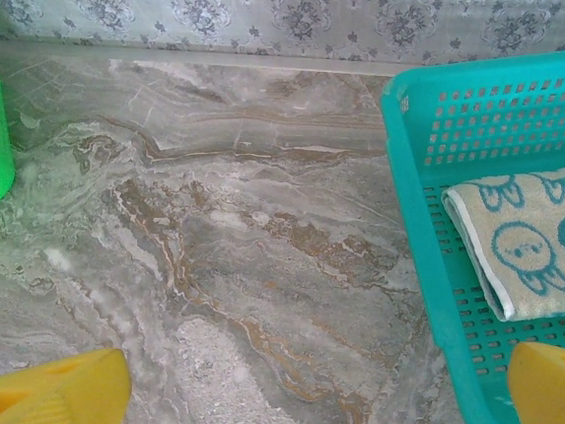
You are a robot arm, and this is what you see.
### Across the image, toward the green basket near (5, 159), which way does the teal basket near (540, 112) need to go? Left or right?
Left

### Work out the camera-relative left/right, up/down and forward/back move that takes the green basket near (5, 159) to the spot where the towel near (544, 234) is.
48.5 cm right, 7.0 cm down, 5.9 cm back

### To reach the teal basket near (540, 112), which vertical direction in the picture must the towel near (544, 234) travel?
Up

